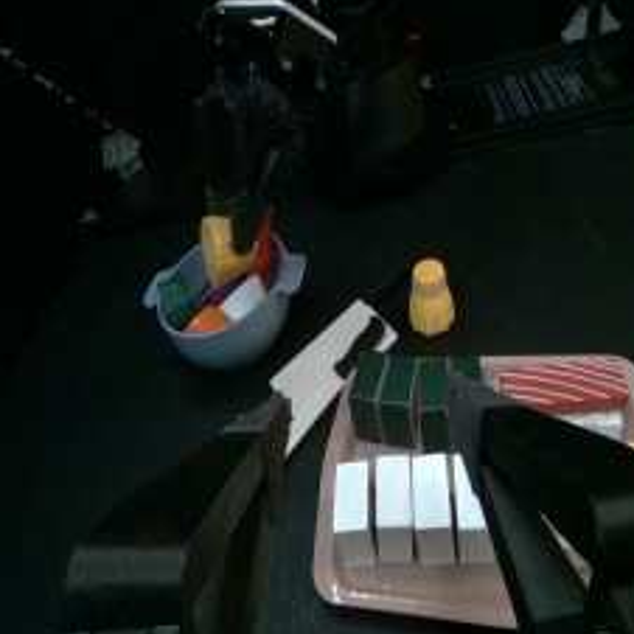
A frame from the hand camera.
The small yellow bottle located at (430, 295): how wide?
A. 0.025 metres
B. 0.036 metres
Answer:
B.
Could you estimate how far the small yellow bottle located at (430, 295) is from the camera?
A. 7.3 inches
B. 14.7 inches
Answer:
B.
